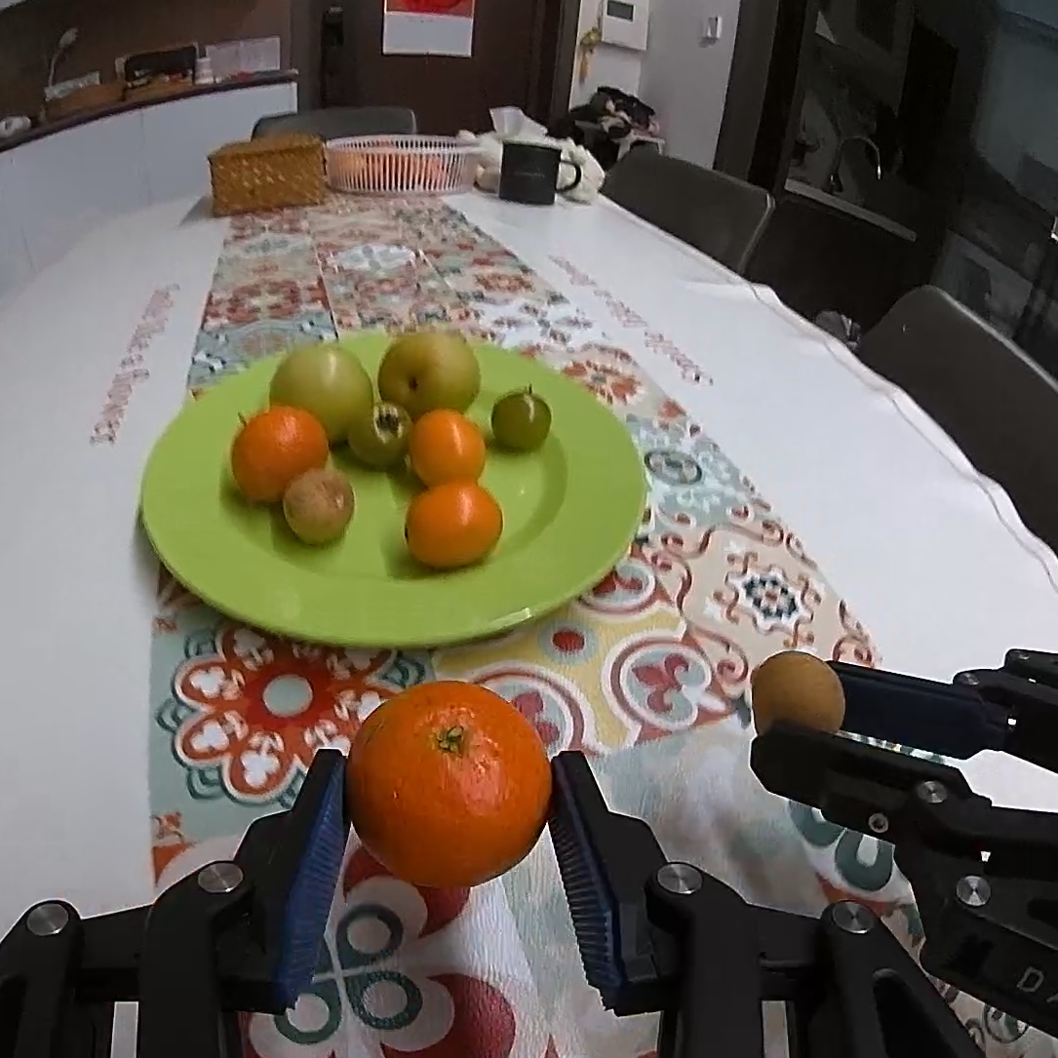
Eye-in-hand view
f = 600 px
Operator: Pick the farther one: the green plate or the orange.
Robot: the green plate
Operator: Any idea how wide the orange is?
Robot: 0.038 m
